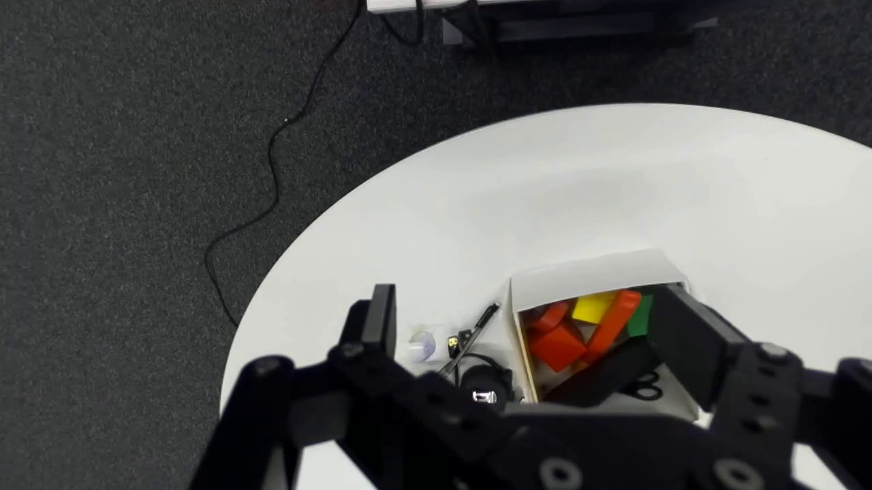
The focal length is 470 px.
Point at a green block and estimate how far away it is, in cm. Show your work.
Position in the image: (637, 325)
Edge pixels: (635, 336), (642, 296)
Size in pixels = √((642 − 635)² + (336 − 296)²) = 41 px
Physical size ≈ 4.9 cm
Distance = focal length × physical size ÷ size in pixels = 470 × 4.9 ÷ 41 = 56.2 cm
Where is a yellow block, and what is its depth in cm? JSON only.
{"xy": [591, 305], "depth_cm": 53.9}
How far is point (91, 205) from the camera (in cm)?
153.8
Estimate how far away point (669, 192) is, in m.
0.533
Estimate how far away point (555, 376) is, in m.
0.617
